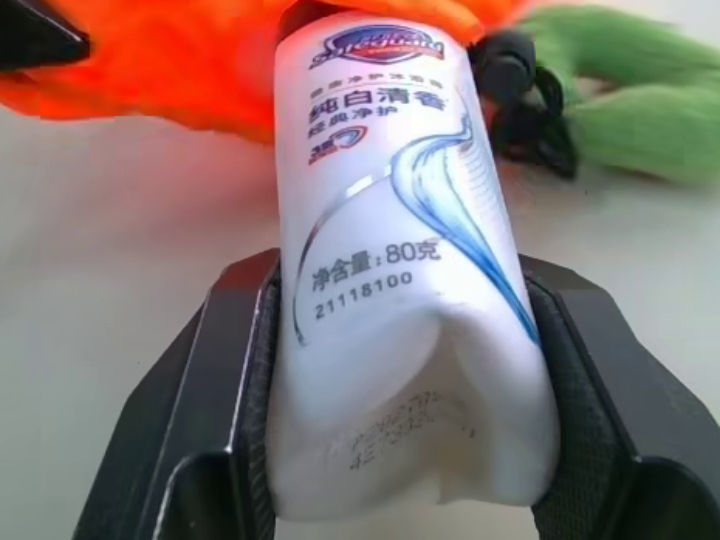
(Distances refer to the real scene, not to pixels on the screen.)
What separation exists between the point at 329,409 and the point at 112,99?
0.105 meters

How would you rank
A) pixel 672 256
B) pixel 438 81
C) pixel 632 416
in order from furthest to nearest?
pixel 672 256, pixel 438 81, pixel 632 416

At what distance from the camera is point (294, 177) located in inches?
3.33

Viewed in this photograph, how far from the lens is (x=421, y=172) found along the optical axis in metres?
0.076

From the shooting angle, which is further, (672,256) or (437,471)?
(672,256)

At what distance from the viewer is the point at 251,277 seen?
0.253ft

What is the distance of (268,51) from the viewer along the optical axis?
125mm

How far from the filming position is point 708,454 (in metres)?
0.058

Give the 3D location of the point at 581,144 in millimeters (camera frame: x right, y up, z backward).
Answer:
(57, 32, -159)

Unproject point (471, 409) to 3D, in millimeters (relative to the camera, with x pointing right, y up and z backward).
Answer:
(12, -15, -67)

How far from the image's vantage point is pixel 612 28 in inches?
6.81

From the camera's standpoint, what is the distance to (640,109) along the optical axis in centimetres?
15.2

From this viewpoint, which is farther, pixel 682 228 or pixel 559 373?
pixel 682 228

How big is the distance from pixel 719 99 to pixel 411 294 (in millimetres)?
130

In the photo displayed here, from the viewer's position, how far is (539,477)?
68 millimetres

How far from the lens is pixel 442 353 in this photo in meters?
0.064

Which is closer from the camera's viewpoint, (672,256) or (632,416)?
(632,416)

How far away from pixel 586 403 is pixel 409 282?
2.1cm

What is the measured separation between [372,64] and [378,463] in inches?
2.31

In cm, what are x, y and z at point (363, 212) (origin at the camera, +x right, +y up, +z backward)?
(0.0, 0.7, -7.2)

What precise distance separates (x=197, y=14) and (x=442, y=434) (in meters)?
0.097

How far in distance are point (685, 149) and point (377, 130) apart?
0.344 feet

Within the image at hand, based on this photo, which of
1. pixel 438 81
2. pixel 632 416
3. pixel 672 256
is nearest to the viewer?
pixel 632 416
